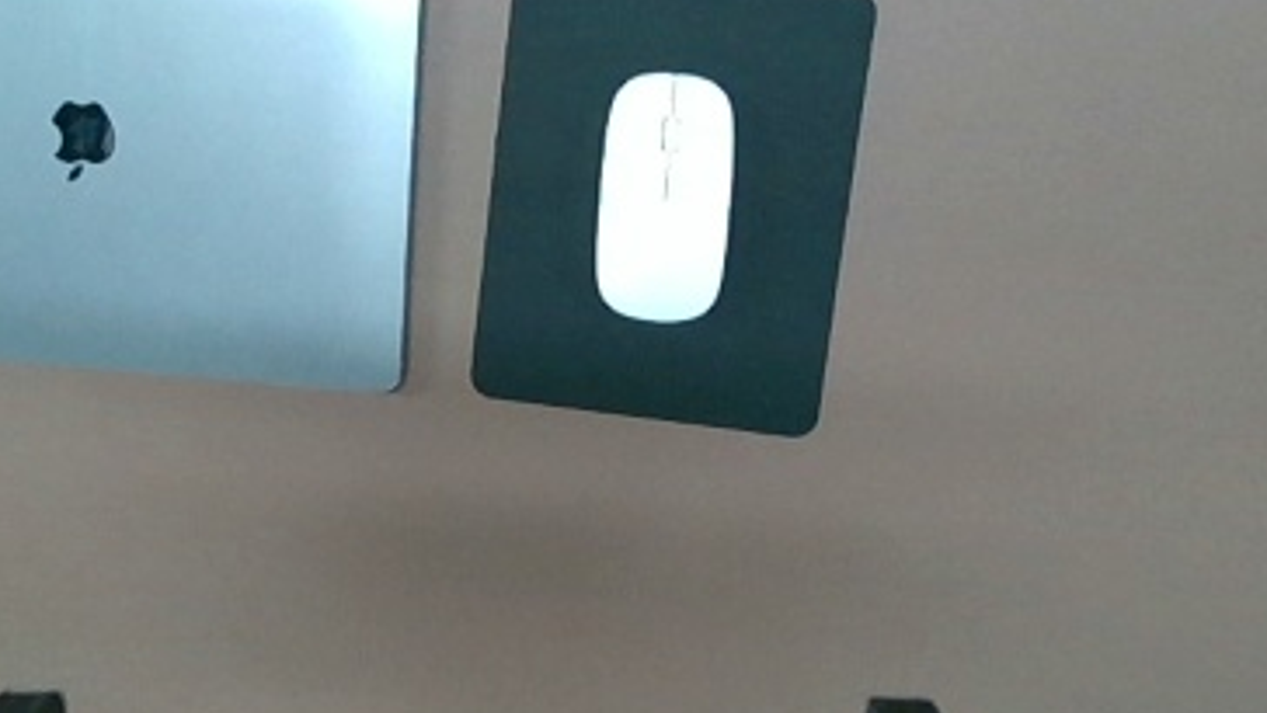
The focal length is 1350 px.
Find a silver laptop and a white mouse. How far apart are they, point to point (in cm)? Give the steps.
Silver laptop: at (81, 137), depth ≈ 62.5 cm
White mouse: at (670, 126), depth ≈ 61.5 cm
Difference across the image ≈ 27.2 cm
Depth difference = 62.5 - 61.5 = 1.0 cm
Straight-line distance = sqrt(difference across the image^2 + depth difference^2) = sqrt(27.2^2 + 1.0^2) = 27.2 cm
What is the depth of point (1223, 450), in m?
0.618
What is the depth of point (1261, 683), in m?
0.632
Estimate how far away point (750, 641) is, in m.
0.647
